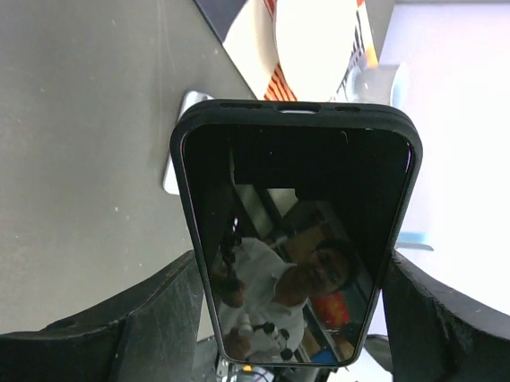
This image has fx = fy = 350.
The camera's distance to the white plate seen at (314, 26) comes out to 19.2 inches.
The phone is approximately 2.9 inches in width.
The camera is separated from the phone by 4.5 inches.
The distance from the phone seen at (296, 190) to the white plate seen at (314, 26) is 17.9 inches.
